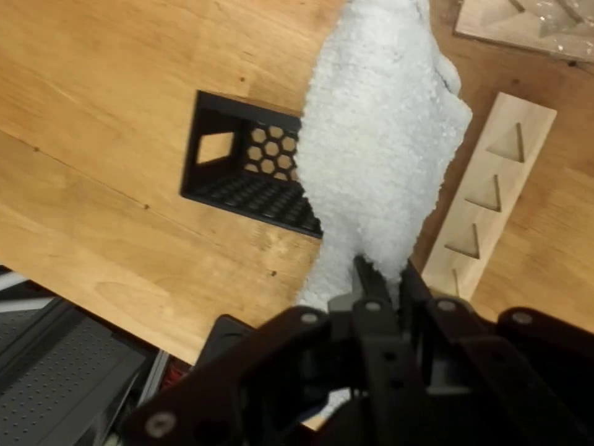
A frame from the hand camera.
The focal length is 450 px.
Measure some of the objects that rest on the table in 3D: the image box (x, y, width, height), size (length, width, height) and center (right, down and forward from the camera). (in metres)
black plastic object: [180, 91, 142, 146]; [0.108, 0.081, 0.131]; [-0.018, -0.056, 0.386] m

